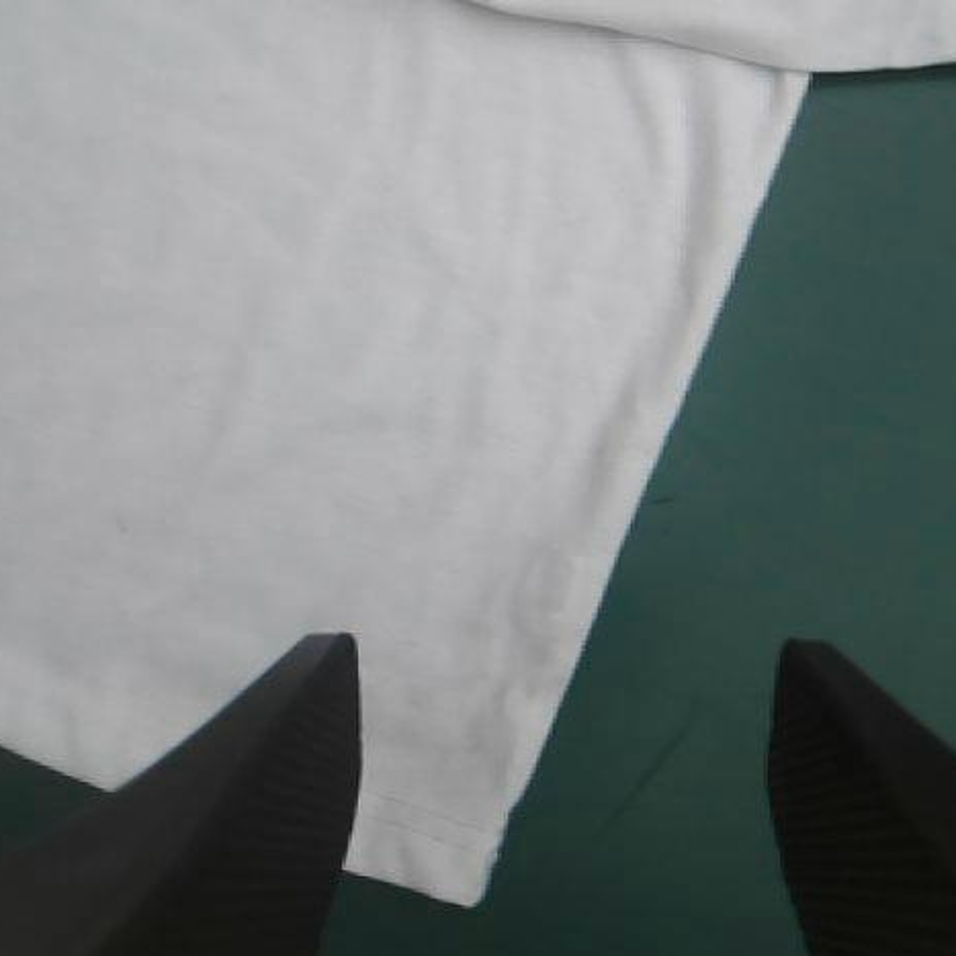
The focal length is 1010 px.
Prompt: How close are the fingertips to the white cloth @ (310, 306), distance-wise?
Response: 7.7 inches

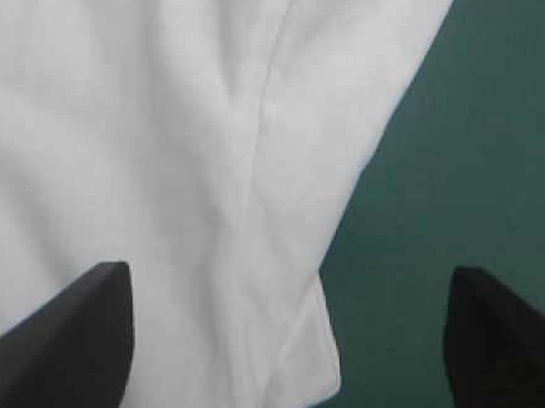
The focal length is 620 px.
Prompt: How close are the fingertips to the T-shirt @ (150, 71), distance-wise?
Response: 5.1 inches

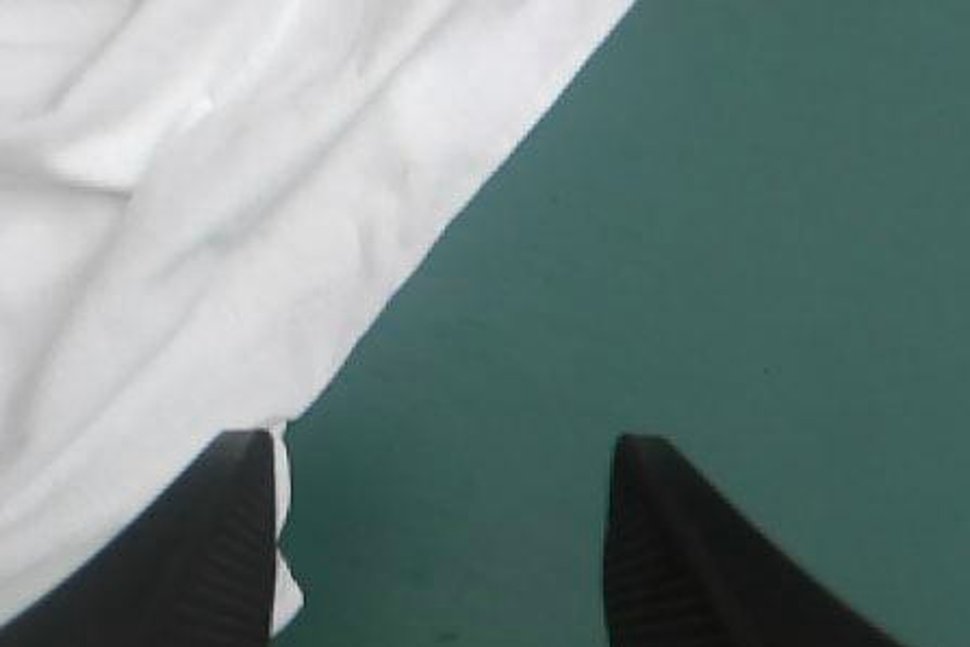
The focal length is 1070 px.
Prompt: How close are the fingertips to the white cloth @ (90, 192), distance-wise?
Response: 10.5 inches

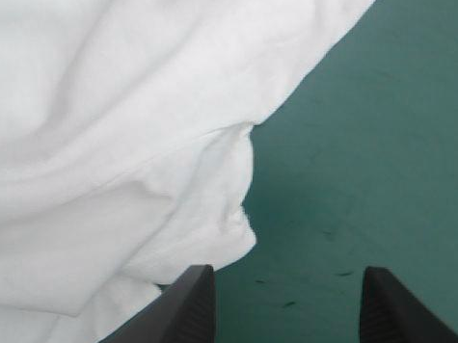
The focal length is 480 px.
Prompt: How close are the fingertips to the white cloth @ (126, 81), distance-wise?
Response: 5.4 inches

